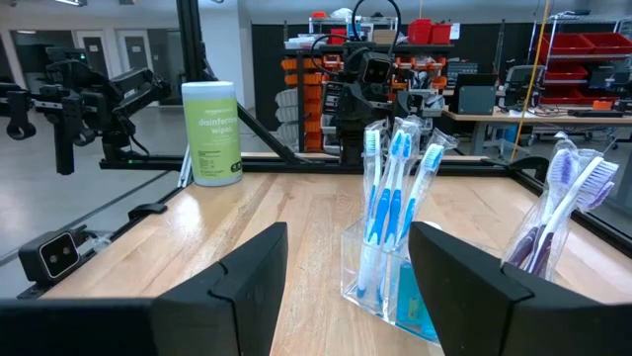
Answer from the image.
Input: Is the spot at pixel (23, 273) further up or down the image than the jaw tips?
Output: down
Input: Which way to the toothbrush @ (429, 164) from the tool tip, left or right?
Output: right
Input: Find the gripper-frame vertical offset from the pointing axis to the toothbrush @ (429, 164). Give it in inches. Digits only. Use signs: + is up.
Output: -2.0
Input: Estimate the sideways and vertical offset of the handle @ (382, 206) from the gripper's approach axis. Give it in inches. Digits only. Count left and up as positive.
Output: -2.3, -3.5
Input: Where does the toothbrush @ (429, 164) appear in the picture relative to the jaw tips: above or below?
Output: above
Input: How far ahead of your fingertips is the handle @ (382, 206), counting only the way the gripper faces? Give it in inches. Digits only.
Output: 8.3
